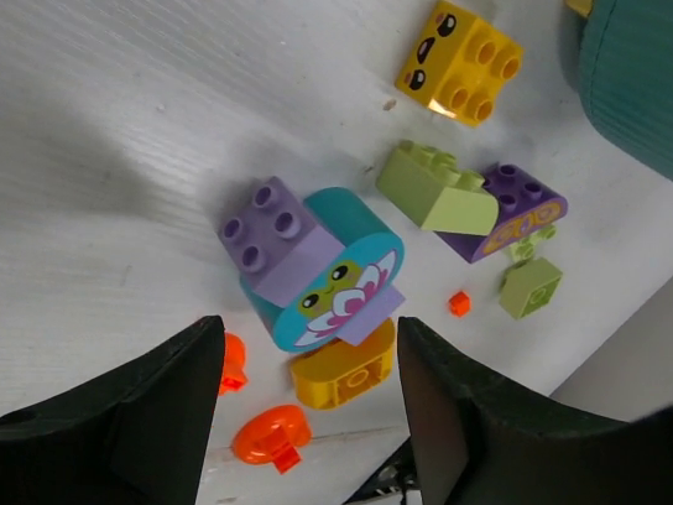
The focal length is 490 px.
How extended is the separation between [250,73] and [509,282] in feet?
0.789

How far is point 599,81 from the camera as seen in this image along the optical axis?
0.194 m

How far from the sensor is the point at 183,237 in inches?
6.70

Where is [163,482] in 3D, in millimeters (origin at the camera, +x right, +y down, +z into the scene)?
(-35, 46, 94)

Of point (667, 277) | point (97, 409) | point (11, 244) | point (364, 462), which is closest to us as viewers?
point (97, 409)

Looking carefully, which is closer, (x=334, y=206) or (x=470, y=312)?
(x=334, y=206)

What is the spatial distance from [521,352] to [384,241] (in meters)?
0.336

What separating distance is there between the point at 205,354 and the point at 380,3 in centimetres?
11.9

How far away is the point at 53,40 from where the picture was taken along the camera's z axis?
0.376ft

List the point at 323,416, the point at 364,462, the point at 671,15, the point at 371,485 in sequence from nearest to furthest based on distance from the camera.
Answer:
the point at 671,15, the point at 323,416, the point at 364,462, the point at 371,485

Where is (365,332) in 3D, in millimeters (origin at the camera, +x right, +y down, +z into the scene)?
(13, 36, 217)

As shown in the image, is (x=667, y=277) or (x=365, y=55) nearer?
(x=365, y=55)

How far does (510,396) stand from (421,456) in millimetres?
35

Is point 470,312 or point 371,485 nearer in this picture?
point 470,312

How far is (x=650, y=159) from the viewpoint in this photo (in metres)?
0.202

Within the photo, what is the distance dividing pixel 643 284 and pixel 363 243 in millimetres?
494

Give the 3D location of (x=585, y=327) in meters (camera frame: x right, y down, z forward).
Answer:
(0.273, 0.082, 0.529)

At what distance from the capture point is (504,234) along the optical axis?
0.742ft

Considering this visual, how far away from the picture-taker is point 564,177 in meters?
0.289

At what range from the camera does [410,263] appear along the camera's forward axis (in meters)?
0.259

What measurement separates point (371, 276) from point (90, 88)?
11.4 cm

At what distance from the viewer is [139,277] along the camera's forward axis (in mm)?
171

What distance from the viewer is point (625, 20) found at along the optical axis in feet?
0.572
